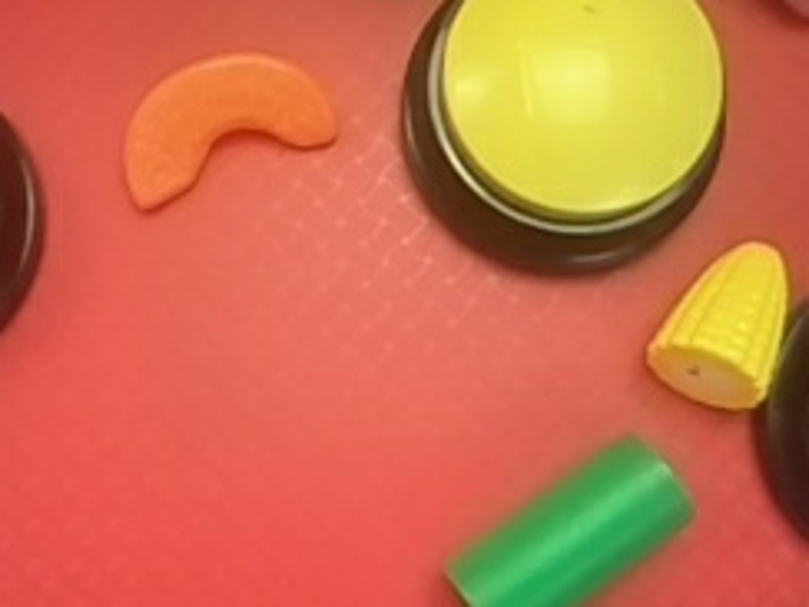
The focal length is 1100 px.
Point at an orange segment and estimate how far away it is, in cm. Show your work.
Location: (220, 94)
Edges: (126, 153), (316, 83)
Span in pixels = sqrt((316 - 126)^2 + (153 - 83)^2) = 202 px
Real span: about 5.5 cm
Distance = focal length * real span / span in pixels = 1100 * 5.5 / 202 = 30.0 cm
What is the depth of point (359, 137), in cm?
30.9
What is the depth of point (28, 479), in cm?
29.9
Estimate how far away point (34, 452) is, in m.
0.299
